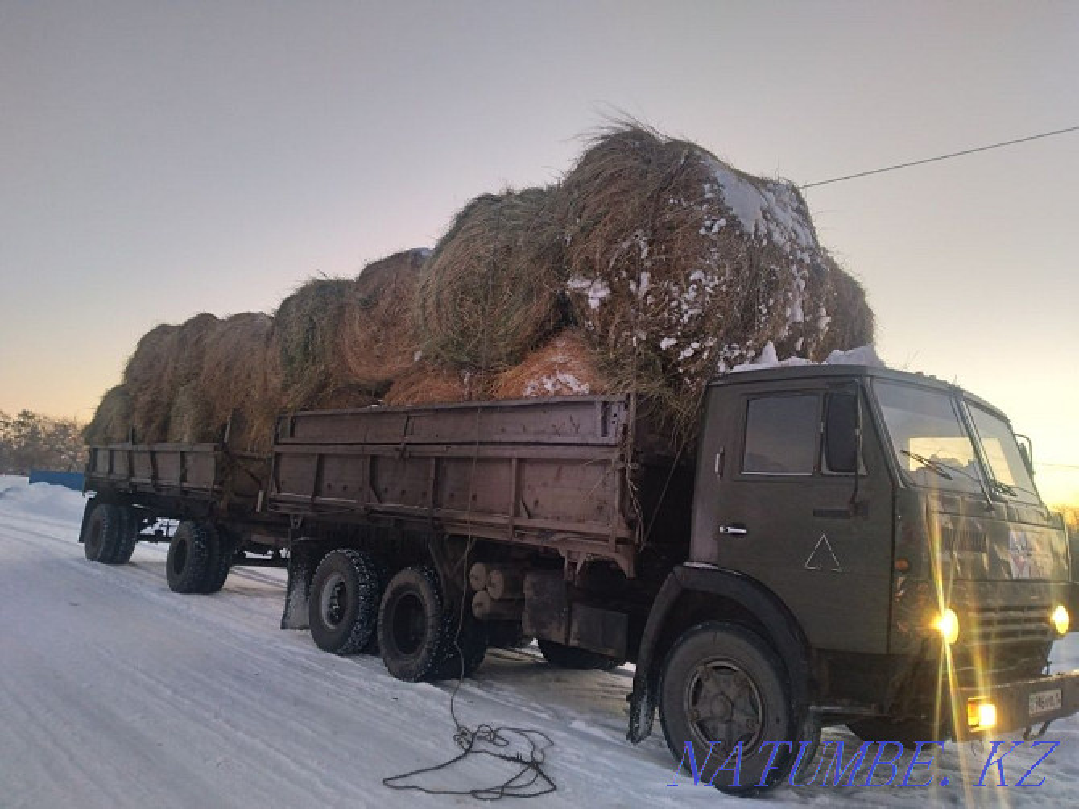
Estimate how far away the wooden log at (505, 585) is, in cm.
588.3
